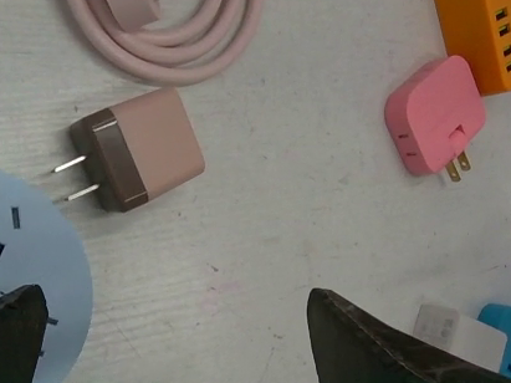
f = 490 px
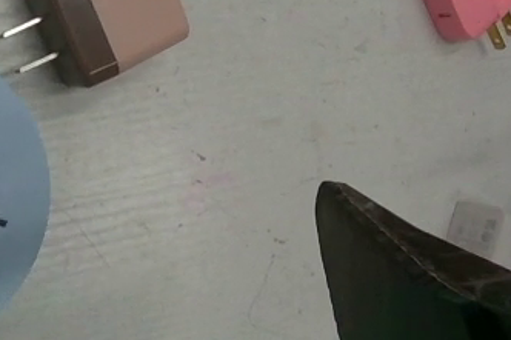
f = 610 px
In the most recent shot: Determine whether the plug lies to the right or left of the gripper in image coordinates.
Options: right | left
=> left
